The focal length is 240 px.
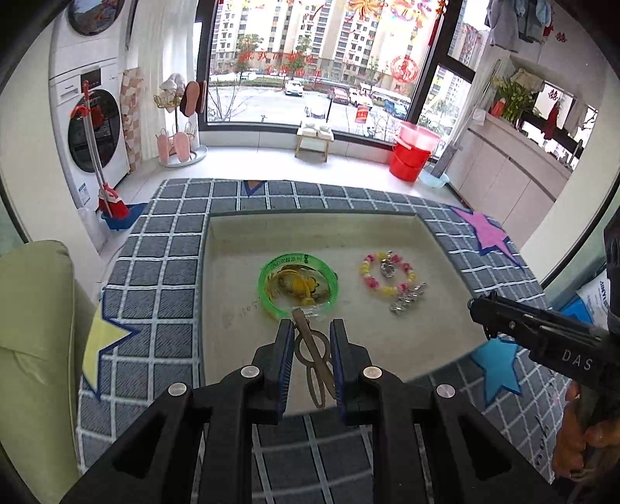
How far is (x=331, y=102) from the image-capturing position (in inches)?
62.38

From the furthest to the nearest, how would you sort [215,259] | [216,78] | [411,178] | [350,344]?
1. [411,178]
2. [216,78]
3. [215,259]
4. [350,344]

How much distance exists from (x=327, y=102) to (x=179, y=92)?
3.696 feet

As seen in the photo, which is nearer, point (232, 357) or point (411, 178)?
point (232, 357)

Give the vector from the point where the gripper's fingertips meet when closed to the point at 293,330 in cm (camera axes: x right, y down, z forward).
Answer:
(-0.9, -0.4, -2.1)

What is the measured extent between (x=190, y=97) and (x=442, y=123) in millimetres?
2039

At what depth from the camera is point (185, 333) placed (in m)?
0.186

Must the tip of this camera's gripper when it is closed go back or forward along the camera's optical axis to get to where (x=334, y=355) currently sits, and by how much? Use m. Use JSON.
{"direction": "back", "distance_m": 0.040}

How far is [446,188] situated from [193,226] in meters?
2.275

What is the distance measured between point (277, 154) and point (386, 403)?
186.0 centimetres

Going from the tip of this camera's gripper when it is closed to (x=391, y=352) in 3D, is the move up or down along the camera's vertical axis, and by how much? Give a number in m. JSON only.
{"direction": "down", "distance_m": 0.048}

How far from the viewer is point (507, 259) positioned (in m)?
0.374

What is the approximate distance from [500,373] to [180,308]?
372 mm

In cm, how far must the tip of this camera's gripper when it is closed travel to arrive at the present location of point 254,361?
5.0

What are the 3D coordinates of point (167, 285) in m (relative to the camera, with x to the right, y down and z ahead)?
(-0.148, 0.021, 0.212)

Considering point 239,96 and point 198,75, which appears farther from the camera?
point 239,96

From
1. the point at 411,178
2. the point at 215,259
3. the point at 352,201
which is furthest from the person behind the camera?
the point at 411,178

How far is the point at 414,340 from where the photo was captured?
220 millimetres

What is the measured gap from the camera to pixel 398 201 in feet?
1.325

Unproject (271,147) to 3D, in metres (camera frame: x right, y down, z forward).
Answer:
(-0.332, -0.950, 1.741)

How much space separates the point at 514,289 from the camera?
315mm

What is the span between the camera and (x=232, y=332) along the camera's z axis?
195 mm

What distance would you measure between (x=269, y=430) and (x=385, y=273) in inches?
8.06

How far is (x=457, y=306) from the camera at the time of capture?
0.259 m

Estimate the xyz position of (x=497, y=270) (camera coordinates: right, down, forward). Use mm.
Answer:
(333, 10, 337)

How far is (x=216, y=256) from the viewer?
0.809 feet

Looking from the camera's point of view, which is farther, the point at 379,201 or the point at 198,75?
the point at 198,75
